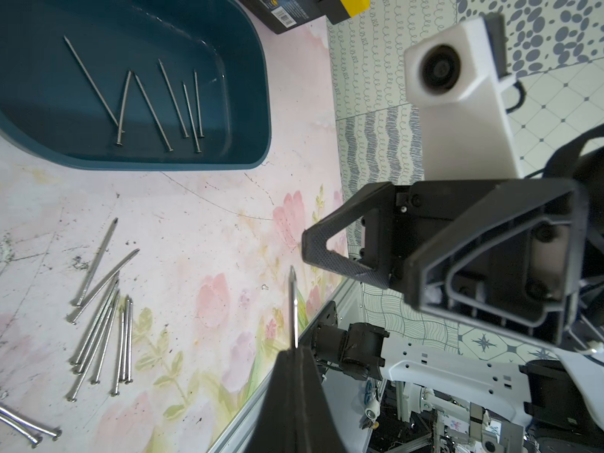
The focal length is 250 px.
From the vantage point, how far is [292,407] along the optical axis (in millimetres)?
70

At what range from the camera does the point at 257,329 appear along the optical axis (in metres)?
0.404

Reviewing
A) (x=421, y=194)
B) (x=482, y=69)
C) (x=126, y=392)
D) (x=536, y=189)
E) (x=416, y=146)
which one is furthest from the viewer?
(x=416, y=146)

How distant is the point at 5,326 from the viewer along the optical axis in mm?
173

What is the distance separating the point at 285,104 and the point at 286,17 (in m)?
0.119

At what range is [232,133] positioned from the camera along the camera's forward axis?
1.105 feet

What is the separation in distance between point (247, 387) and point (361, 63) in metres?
0.713

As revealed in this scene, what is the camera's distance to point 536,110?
51.3 centimetres

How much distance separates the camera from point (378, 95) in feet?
2.138

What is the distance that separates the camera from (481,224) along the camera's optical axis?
0.096 m

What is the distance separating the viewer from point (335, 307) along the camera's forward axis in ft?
2.072

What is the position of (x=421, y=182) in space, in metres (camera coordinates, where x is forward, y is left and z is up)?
(0.158, -0.072, 0.025)

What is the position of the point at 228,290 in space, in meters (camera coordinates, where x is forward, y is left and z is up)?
(0.351, 0.103, -0.083)

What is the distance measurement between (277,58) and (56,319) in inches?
17.41

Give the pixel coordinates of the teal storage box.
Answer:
(170, 164)

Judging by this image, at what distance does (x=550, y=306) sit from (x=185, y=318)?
311 millimetres

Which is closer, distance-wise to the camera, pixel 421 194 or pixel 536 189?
pixel 536 189

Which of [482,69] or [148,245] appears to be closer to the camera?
[482,69]
